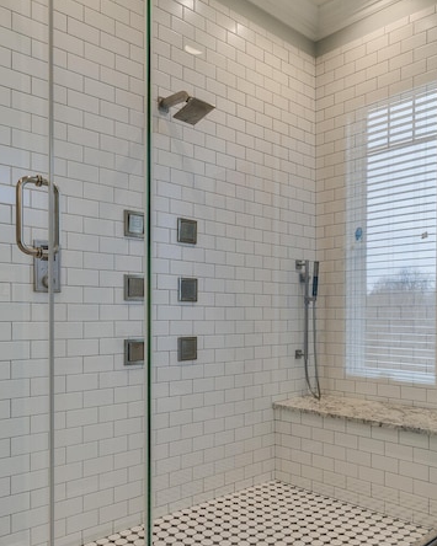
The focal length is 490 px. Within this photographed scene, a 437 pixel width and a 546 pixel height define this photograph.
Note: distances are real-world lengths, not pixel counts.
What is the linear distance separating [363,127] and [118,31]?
62.4 inches

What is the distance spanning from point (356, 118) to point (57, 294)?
200cm

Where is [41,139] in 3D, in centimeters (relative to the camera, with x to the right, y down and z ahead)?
(-55, -40, 160)

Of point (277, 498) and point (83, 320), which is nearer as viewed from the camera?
point (83, 320)

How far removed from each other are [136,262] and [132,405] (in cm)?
37

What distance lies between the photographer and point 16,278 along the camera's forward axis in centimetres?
166

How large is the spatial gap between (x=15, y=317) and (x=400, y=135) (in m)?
2.07

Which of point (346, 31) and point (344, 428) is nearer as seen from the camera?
point (344, 428)

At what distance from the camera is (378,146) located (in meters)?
2.70

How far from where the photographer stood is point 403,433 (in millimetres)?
2070

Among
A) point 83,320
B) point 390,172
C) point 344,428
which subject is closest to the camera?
point 83,320

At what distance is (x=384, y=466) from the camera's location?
2082 millimetres

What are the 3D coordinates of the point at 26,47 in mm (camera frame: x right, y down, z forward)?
(-614, -713, 1695)

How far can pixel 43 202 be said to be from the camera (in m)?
1.58

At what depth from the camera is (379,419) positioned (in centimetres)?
218

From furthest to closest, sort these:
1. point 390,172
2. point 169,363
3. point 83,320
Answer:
1. point 390,172
2. point 169,363
3. point 83,320

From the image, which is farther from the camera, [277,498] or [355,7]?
[355,7]

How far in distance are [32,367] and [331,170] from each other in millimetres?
1973

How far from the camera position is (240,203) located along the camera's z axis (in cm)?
240

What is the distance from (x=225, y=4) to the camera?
2.38m

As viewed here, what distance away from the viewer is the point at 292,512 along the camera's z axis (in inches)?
80.9

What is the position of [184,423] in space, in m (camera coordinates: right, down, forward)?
(-0.14, 0.61, 1.91)

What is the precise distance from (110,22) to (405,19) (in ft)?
5.33
